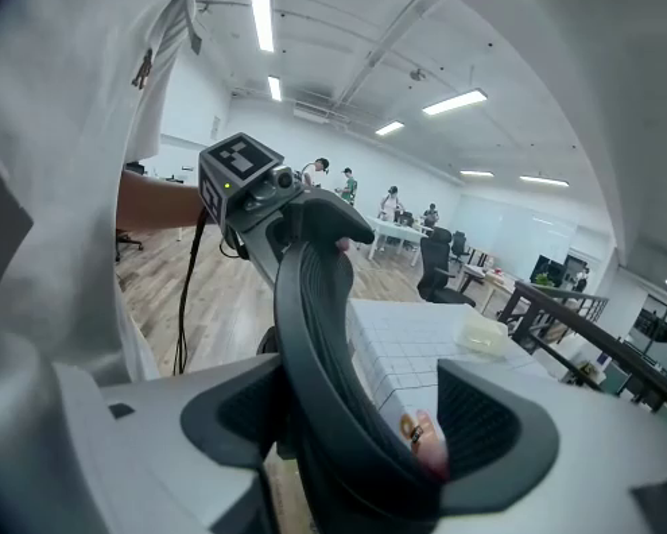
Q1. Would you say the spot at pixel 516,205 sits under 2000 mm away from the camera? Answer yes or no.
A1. no

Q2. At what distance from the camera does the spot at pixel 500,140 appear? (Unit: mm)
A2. Its depth is about 3458 mm.

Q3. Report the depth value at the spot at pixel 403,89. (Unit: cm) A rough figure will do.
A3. Its depth is about 318 cm.

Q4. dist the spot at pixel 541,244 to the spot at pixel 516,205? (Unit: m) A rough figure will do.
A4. roughly 1.33 m

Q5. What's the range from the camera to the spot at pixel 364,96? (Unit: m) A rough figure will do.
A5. Depth: 3.92 m.

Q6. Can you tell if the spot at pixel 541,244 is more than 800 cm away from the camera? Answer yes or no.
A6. no

